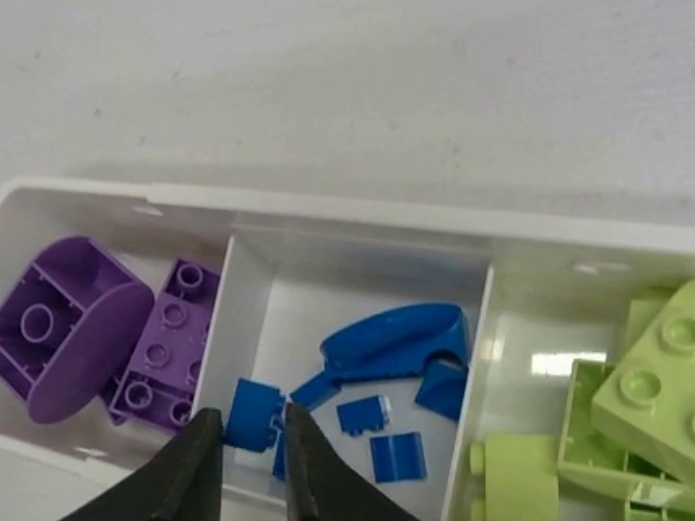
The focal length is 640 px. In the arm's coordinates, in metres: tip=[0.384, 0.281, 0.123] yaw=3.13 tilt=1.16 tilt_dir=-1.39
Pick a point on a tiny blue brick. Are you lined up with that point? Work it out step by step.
Tiny blue brick: pixel (397, 455)
Going straight down, the gripper lands at: (368, 446)
Error right in the picture ~ 0.013 m
Error up in the picture ~ -0.004 m
Picture right, in the arm's axes = (cos(yaw), sin(yaw)) = (cos(3.13), sin(3.13)) = (-1.000, 0.012)
Picture up, in the arm's axes = (-sin(yaw), cos(yaw)) = (-0.012, -1.000)
Move = error right * picture right + error up * picture up = 0.013 * (-1.000, 0.012) + (-0.004) * (-0.012, -1.000) = (-0.013, 0.004) m
Target = tip + move = (0.384, 0.281) + (-0.013, 0.004) = (0.371, 0.285) m
Distance to move = sqrt((-0.013)**2 + 0.004**2) = 0.014 m
Lined up (within 0.02 m)? 0.014 < 0.02, so yes
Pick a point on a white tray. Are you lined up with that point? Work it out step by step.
White tray: pixel (544, 284)
Going straight down, the gripper lands at: (368, 446)
Error right in the picture ~ 0.066 m
Error up in the picture ~ 0.043 m
Picture right, in the arm's axes = (cos(yaw), sin(yaw)) = (cos(3.13), sin(3.13)) = (-1.000, 0.012)
Picture up, in the arm's axes = (-sin(yaw), cos(yaw)) = (-0.012, -1.000)
Move = error right * picture right + error up * picture up = 0.066 * (-1.000, 0.012) + 0.043 * (-0.012, -1.000) = (-0.067, -0.042) m
Target = tip + move = (0.384, 0.281) + (-0.067, -0.042) = (0.317, 0.239) m
Distance to move = sqrt((-0.067)**2 + (-0.042)**2) = 0.079 m
Lined up (within 0.02 m)? 0.079 >= 0.02, so no
